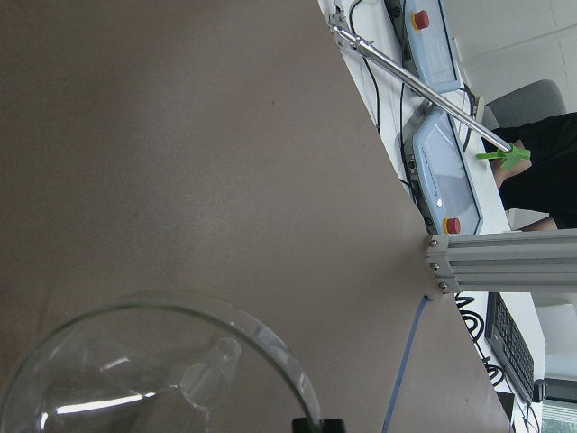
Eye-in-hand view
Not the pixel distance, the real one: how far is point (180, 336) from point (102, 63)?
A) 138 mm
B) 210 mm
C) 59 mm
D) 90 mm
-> A)
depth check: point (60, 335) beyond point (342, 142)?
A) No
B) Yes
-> A)
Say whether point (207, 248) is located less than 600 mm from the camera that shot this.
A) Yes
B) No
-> A)
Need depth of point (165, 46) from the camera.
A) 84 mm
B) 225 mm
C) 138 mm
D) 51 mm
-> B)
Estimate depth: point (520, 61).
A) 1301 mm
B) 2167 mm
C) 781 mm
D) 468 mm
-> B)
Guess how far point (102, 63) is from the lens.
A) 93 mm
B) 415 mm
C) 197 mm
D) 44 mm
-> C)
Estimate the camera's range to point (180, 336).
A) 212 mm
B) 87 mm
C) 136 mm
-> A)
